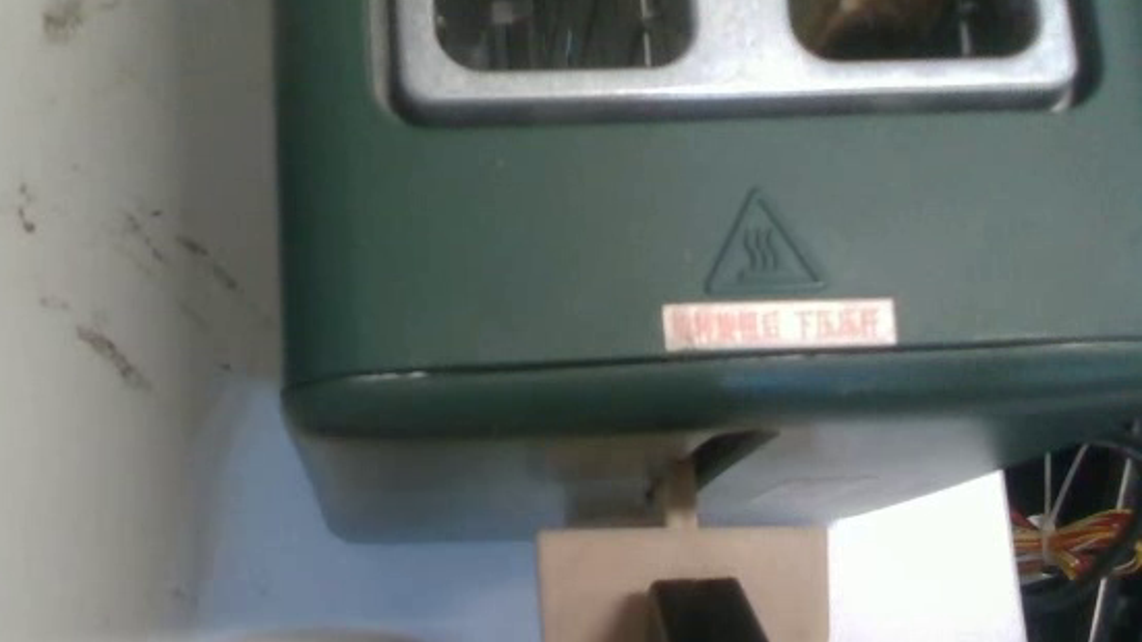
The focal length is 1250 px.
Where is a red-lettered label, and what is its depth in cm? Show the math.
Pixel: (798, 324)
Edges: (664, 327), (894, 323)
Size in pixels = sqrt((894 - 664)**2 + (327 - 323)**2) = 230 px
Physical size ~ 3.0 cm
Distance from the camera = focal length * physical size / size in pixels = 1250 * 3.0 / 230 = 16.3 cm
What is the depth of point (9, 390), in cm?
31.2
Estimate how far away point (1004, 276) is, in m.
0.167
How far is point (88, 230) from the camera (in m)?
0.322
